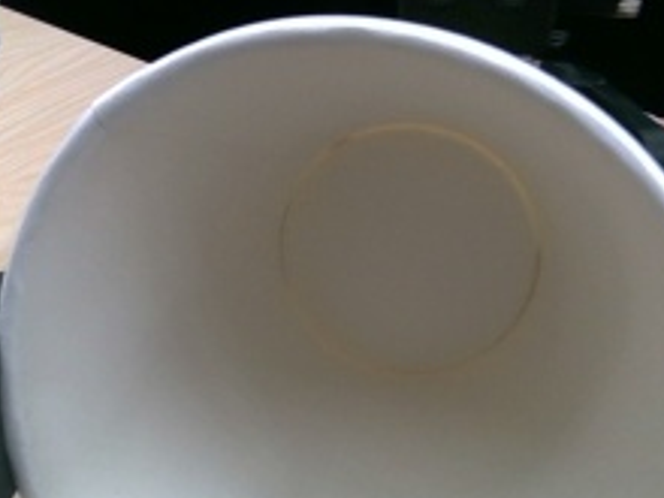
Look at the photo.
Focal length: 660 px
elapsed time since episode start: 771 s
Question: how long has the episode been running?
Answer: 771 s

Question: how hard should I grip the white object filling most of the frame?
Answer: gently, thin walls can crush

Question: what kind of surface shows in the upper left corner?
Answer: It's a light wood-grain surface, like a tabletop.

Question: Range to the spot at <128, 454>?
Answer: about 8 centimeters

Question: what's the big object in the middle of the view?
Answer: a white paper cup

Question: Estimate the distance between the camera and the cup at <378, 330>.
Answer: about 11 centimeters

